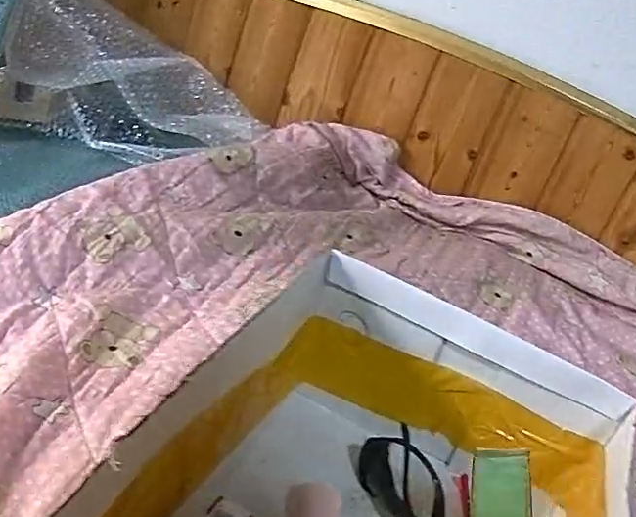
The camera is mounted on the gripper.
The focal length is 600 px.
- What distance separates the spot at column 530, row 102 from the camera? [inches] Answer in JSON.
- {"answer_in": 26.6}
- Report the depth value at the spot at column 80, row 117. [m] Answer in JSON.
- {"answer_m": 0.747}
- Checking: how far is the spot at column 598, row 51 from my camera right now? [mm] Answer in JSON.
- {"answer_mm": 627}
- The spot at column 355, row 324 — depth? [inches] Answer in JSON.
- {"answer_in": 15.7}
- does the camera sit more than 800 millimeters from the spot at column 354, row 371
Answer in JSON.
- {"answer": false}
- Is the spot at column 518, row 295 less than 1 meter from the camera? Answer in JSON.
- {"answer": true}
